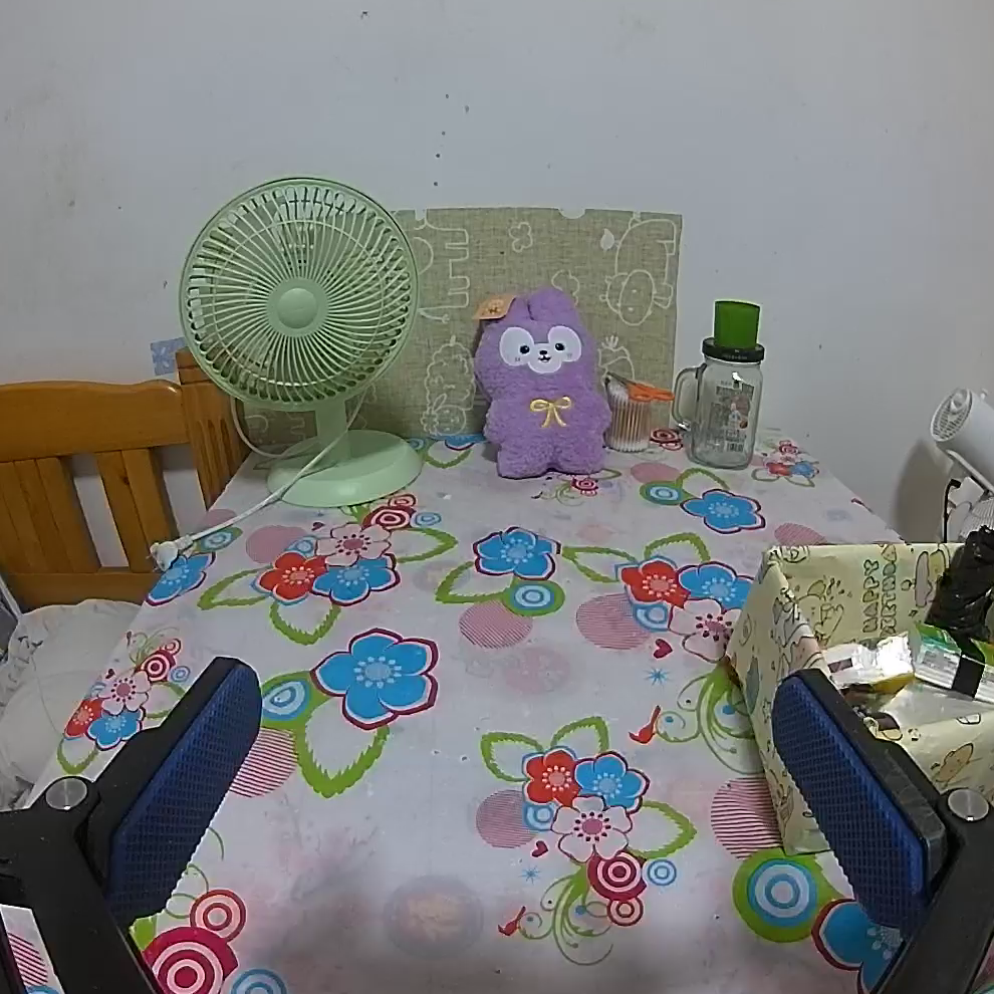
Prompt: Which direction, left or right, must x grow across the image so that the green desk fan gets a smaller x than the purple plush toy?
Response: Right.

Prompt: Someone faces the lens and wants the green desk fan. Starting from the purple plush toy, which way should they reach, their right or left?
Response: Right.

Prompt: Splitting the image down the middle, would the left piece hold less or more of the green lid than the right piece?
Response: Less.

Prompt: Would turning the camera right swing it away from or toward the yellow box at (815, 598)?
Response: Toward.

